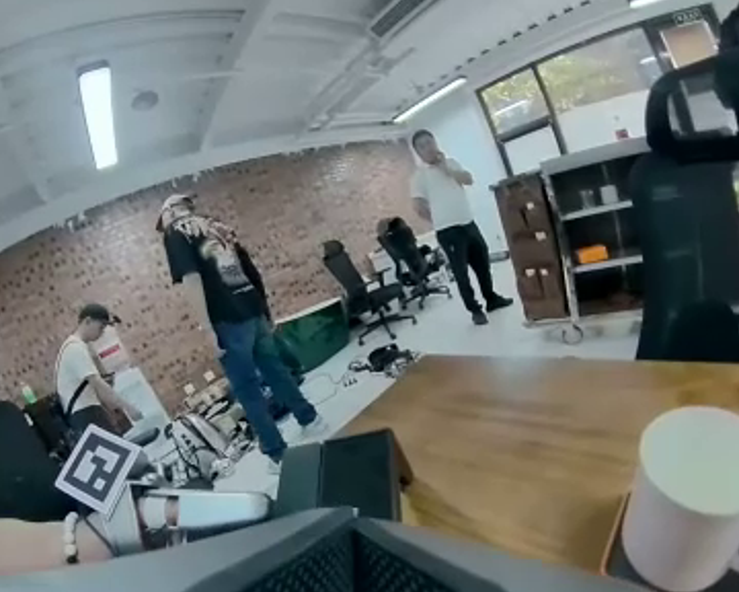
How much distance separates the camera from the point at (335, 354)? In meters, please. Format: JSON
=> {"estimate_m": 3.00}
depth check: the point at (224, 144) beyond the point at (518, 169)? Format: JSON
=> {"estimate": false}
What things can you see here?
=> I can see people, office chairs, a wooden table, a white cup, a shelving unit, ceiling lights, windows and a black-and-white marker.
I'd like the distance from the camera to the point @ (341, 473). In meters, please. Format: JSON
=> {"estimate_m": 0.23}
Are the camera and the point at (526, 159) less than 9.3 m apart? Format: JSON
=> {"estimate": true}
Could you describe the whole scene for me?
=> This is a bright room with a brick-patterned wall, where three people are standing around among office chairs and a clutter of items on the floor. A wooden table with a white cup on it fills the foreground, and a shelving unit stands near the windows. Part of someone's arm, with a bracelet and a black-and-white square marker near it, shows at the lower left.
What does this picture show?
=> It shows a wide, tilted view of an office-like room with people standing beyond a wooden table.
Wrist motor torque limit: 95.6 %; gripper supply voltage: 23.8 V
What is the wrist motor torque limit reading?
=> The wrist motor torque limit reads 95.6 %.
